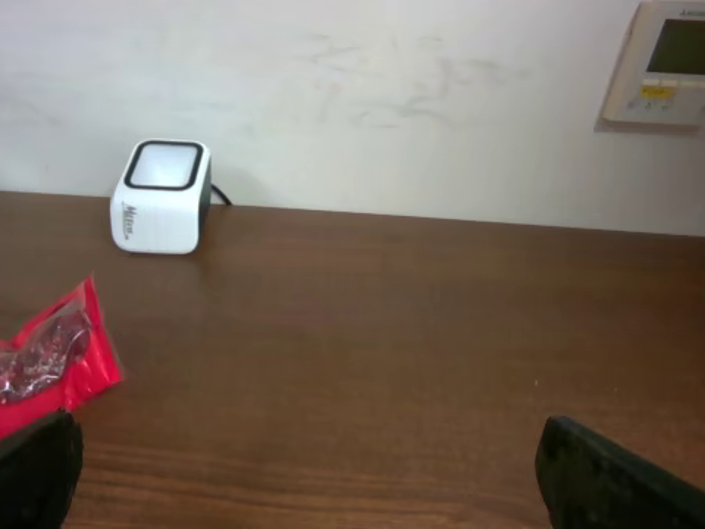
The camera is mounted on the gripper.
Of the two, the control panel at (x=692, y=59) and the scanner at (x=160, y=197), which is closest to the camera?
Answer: The scanner
